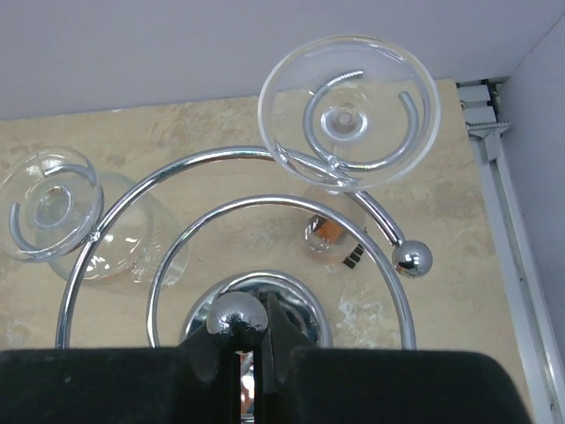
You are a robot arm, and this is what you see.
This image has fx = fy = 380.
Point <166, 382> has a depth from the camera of 31 mm.
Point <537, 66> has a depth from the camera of 425 mm.
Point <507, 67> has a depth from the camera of 456 mm.
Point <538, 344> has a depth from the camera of 388 mm.
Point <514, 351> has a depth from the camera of 368 mm.
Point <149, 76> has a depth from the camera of 417 mm.
